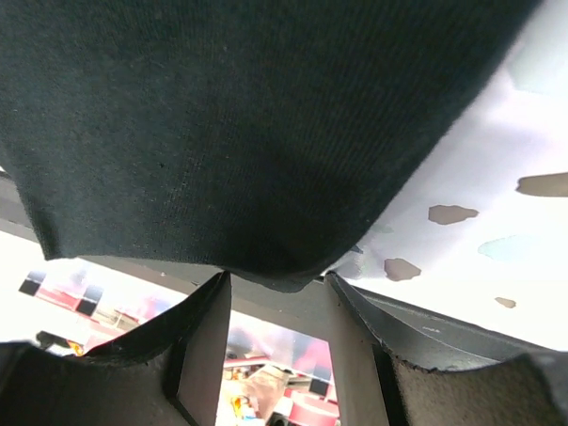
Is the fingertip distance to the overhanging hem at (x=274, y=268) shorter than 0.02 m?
no

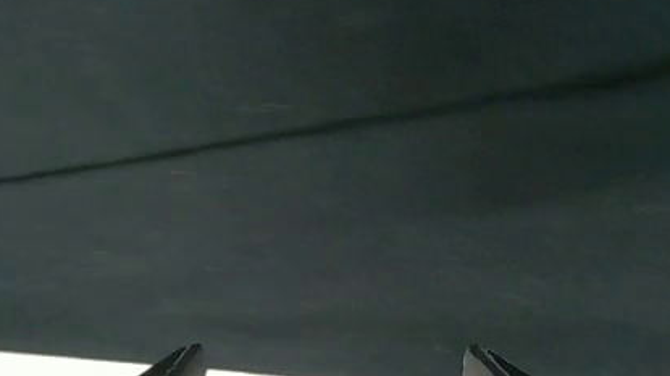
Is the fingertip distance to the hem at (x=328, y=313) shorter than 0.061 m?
no

